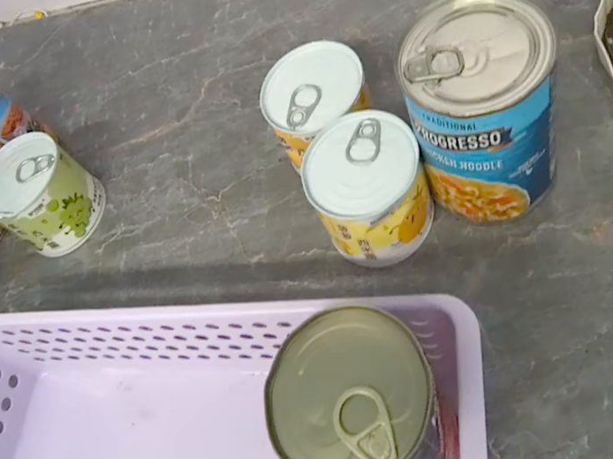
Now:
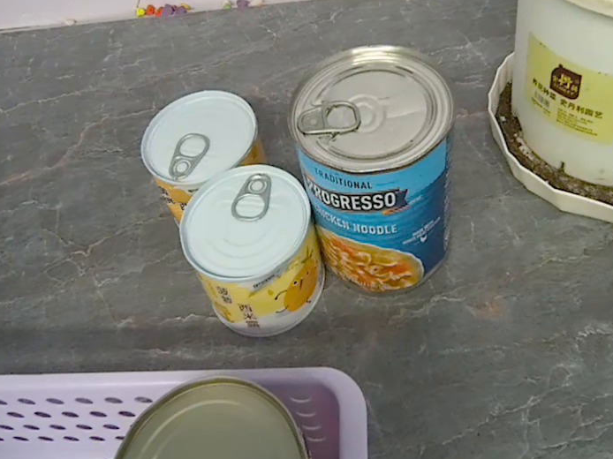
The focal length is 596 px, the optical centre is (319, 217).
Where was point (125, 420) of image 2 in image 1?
[269, 341]
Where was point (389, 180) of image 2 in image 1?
[494, 120]
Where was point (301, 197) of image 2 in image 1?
[410, 139]
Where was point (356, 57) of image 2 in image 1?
[457, 0]
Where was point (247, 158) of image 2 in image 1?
[357, 104]
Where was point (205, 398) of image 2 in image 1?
[340, 322]
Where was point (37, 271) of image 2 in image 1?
[178, 216]
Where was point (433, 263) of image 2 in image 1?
[539, 193]
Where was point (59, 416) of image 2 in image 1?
[215, 338]
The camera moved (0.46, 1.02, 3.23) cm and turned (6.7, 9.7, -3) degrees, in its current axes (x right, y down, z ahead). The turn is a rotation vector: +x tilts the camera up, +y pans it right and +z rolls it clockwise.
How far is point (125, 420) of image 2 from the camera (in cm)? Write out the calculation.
Same point in image 1: (269, 341)
Lens distortion: small, but non-square pixels can throw off triangulation
Depth by eye ≈ 29.2 cm
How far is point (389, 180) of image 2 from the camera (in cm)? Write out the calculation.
Same point in image 1: (494, 120)
Lens distortion: small, but non-square pixels can throw off triangulation
Depth by eye ≈ 28.3 cm
